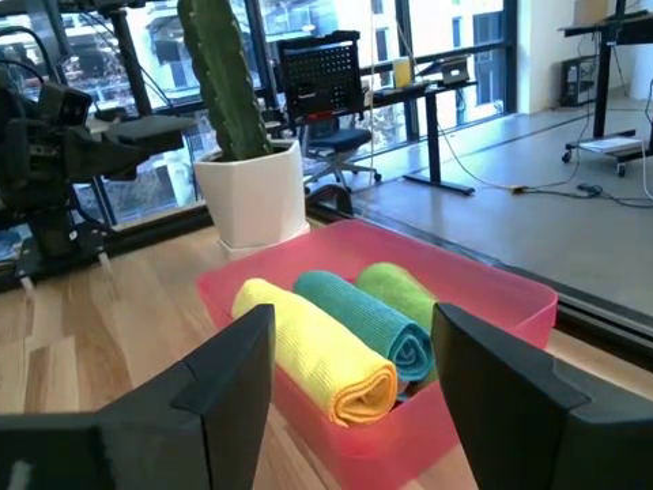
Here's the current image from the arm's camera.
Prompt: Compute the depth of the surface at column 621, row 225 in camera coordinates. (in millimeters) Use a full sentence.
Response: The surface at column 621, row 225 is at a depth of 2672 mm.

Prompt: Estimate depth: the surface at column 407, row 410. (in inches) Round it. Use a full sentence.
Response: The camera is separated from the surface at column 407, row 410 by 9 in.

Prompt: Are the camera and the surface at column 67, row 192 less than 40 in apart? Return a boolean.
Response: True

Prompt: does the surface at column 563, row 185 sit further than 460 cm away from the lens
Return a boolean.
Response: False

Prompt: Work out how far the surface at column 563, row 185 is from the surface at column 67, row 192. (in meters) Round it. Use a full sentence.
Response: The segment joining the surface at column 563, row 185 and the surface at column 67, row 192 has a length of 3.56 m.

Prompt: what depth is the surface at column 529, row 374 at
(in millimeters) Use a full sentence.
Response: The surface at column 529, row 374 has a depth from the camera of 68 mm.

